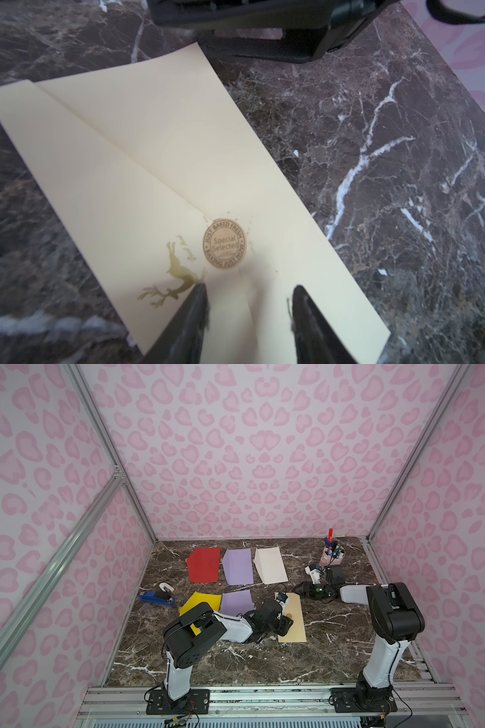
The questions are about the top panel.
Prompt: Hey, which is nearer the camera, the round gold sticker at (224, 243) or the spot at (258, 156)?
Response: The round gold sticker at (224, 243).

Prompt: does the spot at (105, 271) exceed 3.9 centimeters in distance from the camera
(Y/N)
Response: Y.

